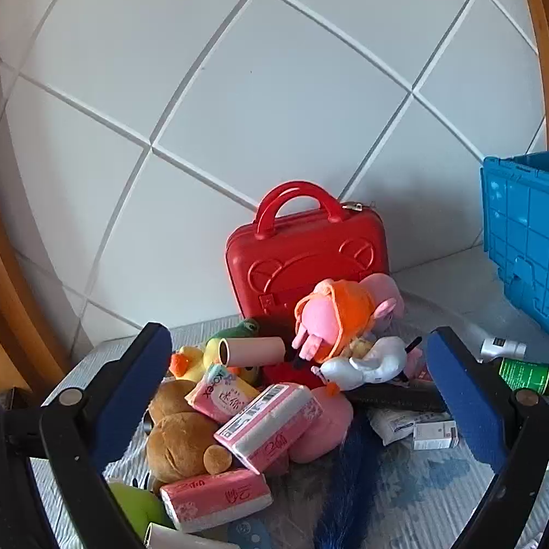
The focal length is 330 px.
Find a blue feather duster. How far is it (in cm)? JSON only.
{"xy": [346, 503], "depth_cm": 29.9}
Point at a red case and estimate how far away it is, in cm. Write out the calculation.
Pixel: (276, 257)
Edges: (234, 293), (367, 206)
Span in pixels = sqrt((367 - 234)^2 + (293 - 206)^2) = 159 px
Real span: about 29.4 cm
Depth = focal length * real span / span in pixels = 330 * 29.4 / 159 = 61.0 cm
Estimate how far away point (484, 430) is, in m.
0.066
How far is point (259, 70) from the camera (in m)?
0.635
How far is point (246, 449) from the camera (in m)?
0.309
